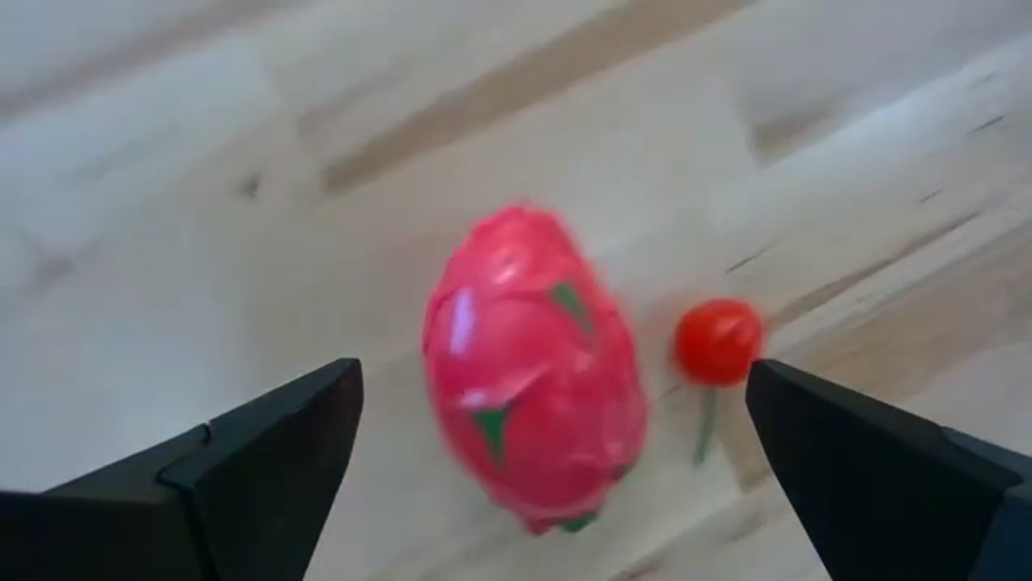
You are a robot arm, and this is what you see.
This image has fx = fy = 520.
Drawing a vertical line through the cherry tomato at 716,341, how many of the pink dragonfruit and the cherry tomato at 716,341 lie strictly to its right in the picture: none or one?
none
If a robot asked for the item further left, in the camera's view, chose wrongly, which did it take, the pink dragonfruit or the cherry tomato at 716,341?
the cherry tomato
